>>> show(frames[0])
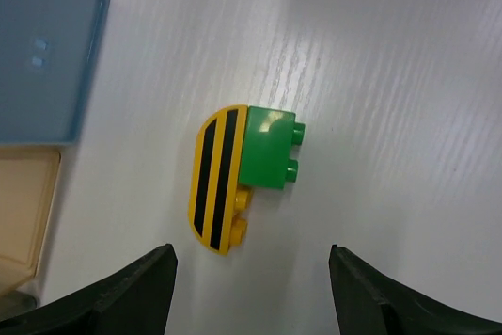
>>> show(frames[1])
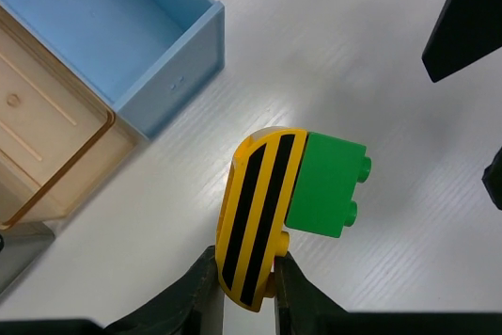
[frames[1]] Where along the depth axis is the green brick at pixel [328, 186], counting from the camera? 0.117 m.
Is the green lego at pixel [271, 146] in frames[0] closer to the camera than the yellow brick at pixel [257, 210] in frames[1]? Nope.
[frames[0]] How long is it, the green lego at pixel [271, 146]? 0.031 m.
